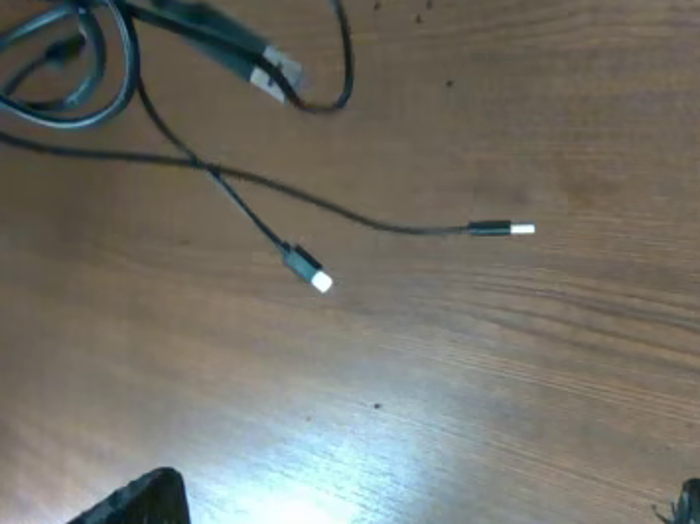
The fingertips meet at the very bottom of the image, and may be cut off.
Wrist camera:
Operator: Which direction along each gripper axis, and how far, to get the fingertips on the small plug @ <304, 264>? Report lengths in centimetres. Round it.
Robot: left by 10 centimetres, down by 12 centimetres, forward by 36 centimetres
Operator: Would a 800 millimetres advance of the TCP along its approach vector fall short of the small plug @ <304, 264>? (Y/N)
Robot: N
